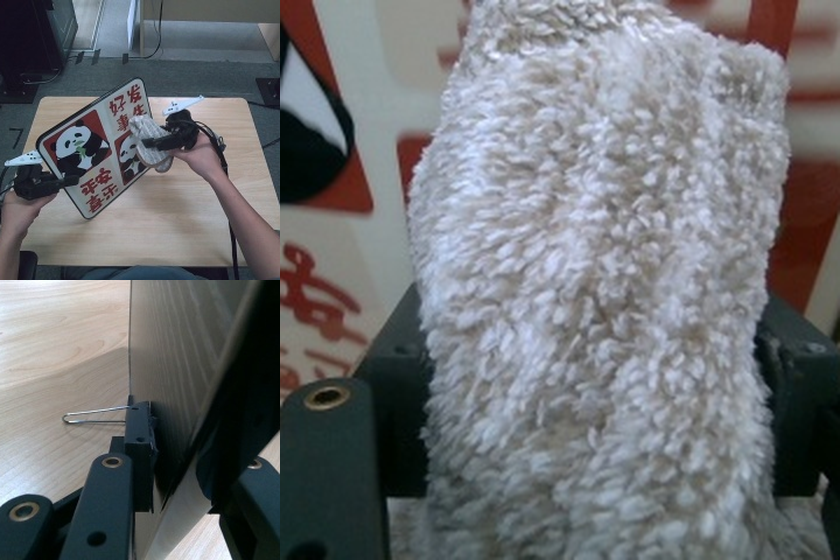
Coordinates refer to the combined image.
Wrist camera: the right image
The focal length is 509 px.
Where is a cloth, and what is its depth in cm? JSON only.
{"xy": [596, 269], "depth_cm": 7.0}
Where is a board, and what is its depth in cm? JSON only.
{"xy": [281, 234], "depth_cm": 20.2}
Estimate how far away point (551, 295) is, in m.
0.070
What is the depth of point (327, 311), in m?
0.224
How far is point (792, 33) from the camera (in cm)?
11.0
